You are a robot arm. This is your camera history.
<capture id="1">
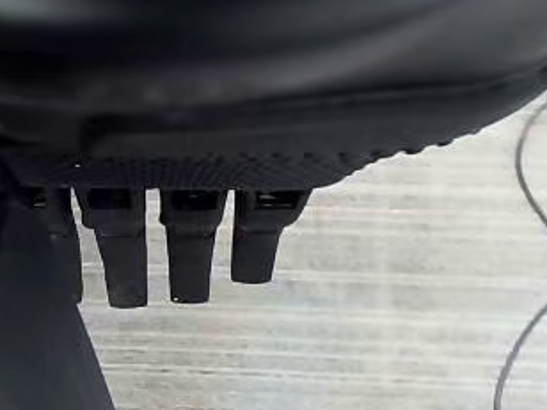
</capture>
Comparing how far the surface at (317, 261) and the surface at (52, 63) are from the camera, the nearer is the surface at (52, 63).
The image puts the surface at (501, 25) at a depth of 7.1 centimetres.
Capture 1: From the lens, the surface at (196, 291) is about 17.4 centimetres away.
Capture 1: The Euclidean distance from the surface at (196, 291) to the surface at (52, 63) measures 12.5 centimetres.
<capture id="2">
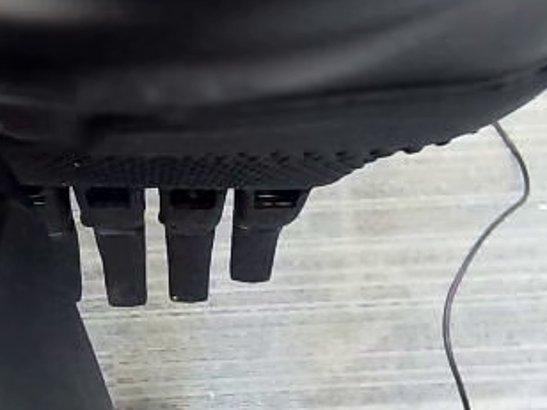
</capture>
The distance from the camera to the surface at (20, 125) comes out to 6.5 centimetres.
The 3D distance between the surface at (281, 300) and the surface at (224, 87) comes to 64.1 centimetres.
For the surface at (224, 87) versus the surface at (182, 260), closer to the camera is the surface at (224, 87).
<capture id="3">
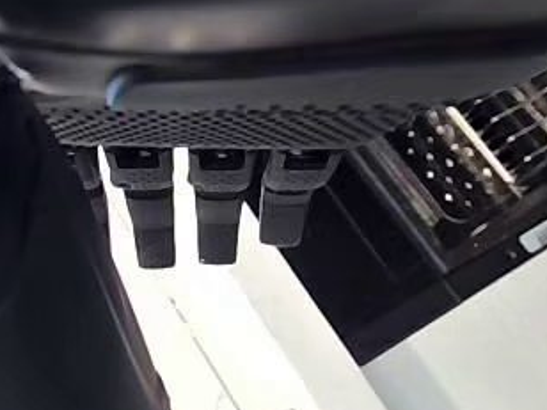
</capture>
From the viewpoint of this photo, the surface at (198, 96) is 6.2 centimetres away.
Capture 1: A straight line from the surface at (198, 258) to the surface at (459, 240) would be 66.1 centimetres long.
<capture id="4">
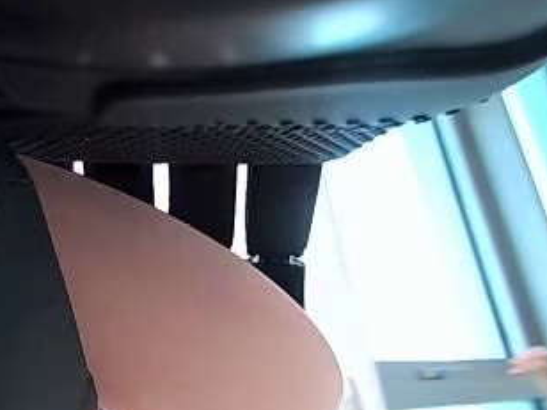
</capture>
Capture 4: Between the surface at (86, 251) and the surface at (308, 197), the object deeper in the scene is the surface at (308, 197).
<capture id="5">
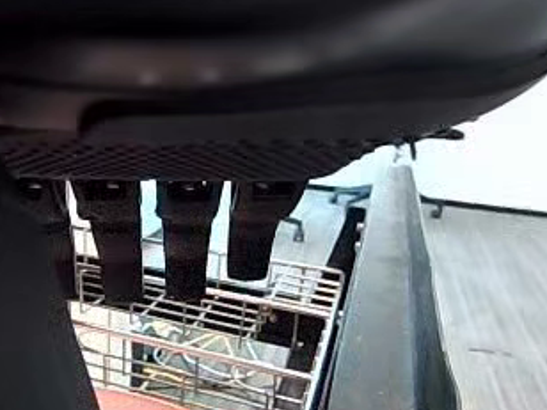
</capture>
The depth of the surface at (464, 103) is 7.0 centimetres.
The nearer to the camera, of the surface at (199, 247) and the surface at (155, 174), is the surface at (155, 174).
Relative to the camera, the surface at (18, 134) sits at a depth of 6.1 centimetres.
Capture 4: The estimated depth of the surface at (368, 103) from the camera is 6.7 centimetres.
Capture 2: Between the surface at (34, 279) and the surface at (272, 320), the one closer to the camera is the surface at (34, 279).
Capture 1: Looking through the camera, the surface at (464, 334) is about 72.4 centimetres away.
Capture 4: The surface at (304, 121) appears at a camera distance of 7.2 centimetres.
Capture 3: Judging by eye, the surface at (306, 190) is 15.8 centimetres from the camera.
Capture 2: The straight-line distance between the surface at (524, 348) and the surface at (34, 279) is 75.9 centimetres.
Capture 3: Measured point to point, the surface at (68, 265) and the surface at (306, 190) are 10.6 centimetres apart.
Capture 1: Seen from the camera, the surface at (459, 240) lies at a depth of 75.8 centimetres.
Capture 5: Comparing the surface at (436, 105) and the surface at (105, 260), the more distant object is the surface at (105, 260).
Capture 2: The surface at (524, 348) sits 72.3 centimetres from the camera.
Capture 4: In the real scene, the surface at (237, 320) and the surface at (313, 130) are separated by 4.0 centimetres, point to point.
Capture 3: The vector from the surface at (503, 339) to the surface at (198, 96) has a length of 39.0 centimetres.
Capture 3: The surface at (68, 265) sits 5.7 centimetres from the camera.
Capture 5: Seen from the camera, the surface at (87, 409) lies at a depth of 7.2 centimetres.
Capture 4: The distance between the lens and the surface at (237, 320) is 9.7 centimetres.
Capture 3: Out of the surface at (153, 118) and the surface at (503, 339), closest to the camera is the surface at (153, 118).
